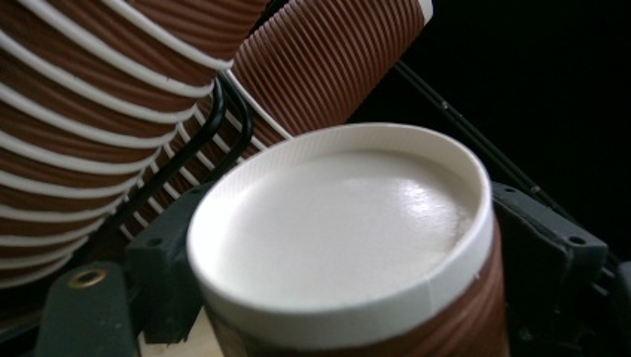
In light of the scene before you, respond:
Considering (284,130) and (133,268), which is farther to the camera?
(284,130)

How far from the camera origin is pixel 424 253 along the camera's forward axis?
0.066 meters

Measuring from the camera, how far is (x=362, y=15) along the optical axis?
0.175 metres

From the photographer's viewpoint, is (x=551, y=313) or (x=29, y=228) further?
(x=29, y=228)

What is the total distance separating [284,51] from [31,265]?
0.156 m

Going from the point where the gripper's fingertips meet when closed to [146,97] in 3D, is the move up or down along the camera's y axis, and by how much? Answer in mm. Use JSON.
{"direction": "up", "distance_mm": 36}

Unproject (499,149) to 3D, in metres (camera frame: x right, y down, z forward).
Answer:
(0.627, -0.100, 1.100)

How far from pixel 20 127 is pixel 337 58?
14.0 cm

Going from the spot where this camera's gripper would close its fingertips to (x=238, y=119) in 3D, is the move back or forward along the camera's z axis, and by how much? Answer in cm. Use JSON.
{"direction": "forward", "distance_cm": 6.3}

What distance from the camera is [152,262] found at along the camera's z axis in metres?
0.066

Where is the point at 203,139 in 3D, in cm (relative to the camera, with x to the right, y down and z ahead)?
(-5.1, -1.8, 14.7)

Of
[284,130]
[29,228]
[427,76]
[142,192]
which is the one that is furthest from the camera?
[427,76]

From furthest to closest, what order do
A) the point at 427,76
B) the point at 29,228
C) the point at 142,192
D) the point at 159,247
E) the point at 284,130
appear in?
the point at 427,76
the point at 284,130
the point at 142,192
the point at 29,228
the point at 159,247

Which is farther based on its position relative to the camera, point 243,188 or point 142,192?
point 142,192

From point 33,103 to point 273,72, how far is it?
108 mm

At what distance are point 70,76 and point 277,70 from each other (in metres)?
0.101

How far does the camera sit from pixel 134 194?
0.158m

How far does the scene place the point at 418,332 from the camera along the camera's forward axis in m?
0.058

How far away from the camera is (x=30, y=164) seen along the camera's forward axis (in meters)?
0.107

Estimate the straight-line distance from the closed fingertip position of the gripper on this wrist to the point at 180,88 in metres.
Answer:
0.071

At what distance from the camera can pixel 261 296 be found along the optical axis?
6.2 centimetres

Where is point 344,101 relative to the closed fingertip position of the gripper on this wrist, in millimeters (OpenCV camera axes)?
(8, -54, 81)

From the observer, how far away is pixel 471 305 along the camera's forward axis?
0.061m

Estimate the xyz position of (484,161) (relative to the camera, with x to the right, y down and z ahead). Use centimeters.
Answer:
(58.2, -6.0, 111.1)

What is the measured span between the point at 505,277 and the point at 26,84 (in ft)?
0.463

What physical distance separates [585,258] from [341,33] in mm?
151

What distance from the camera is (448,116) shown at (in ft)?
3.841
